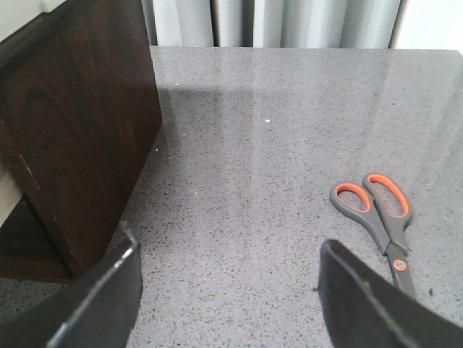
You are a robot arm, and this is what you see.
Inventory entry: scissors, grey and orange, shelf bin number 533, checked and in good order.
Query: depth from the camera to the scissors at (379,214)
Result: Approximately 36.4 cm.
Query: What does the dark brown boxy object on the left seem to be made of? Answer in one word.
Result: Wood
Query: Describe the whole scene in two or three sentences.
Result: A speckled light grey surface fills most of the view, with a pair of scissors lying on its right side. A dark brown boxy object stands on the left, and pale panels run along the back. Two dark, out-of-focus gripper fingers reach in from the bottom.
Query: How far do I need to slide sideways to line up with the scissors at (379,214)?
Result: Maybe 15.1 cm right.
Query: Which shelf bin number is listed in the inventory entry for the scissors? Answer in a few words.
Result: Bin number 533
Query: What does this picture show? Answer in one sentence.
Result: A pair of grey and orange scissors lies on a speckled grey surface, with a dark brown boxy object on the left and blurry dark gripper fingers at the bottom.
